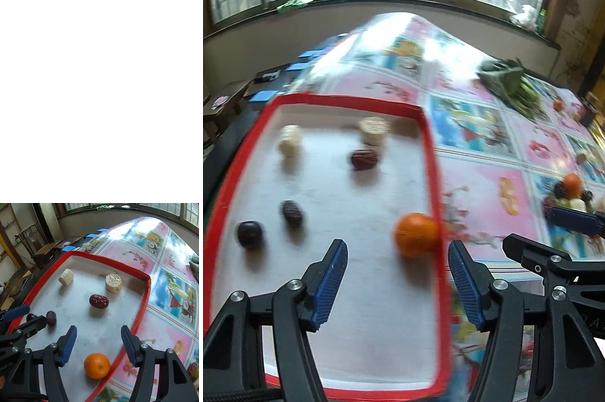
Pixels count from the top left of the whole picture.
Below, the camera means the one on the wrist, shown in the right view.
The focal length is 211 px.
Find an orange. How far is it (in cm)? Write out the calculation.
Location: (416, 235)
Opposite edges: (394, 240), (438, 229)
Span in the image = sqrt((438 - 394)^2 + (240 - 229)^2) = 45 px
True span: about 3.5 cm
Depth = focal length * true span / span in the image = 211 * 3.5 / 45 = 16.4 cm
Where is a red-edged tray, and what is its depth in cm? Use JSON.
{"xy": [388, 185], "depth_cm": 21.2}
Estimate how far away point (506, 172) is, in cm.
24.5
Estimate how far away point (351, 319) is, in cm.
13.8
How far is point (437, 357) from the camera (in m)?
0.12
